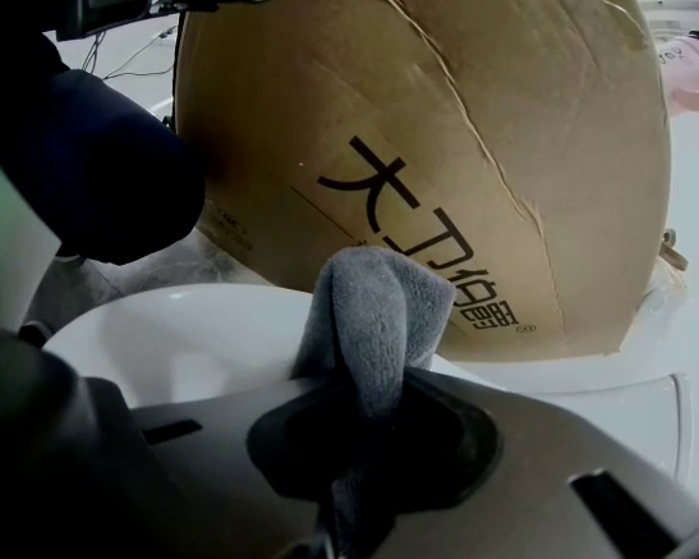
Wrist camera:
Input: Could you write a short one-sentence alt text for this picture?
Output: A gripper holds a grey cloth over a glossy white fixture, with a large brown panel printed with Chinese characters behind it.
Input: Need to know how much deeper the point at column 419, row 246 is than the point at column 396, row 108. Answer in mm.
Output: about 98 millimeters
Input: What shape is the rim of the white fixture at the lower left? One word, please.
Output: Curved
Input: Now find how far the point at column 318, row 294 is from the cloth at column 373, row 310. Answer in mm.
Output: about 31 millimeters
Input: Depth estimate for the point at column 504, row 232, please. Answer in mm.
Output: about 137 millimeters
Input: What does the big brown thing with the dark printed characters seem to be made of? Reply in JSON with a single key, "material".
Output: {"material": "cardboard"}
